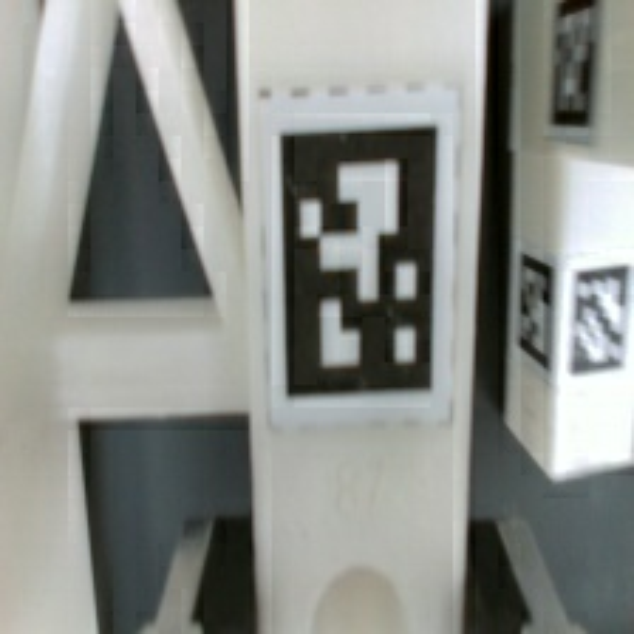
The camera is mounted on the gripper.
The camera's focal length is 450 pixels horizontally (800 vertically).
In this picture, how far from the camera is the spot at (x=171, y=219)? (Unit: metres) 0.159 m.
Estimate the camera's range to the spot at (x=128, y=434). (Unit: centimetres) 16.9 cm.
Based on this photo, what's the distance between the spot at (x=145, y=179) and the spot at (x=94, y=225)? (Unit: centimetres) 2.0 cm.
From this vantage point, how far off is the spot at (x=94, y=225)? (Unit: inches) 6.2 in.
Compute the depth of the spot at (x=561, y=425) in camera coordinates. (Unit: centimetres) 14.3 cm.
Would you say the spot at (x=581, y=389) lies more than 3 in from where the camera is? Yep.
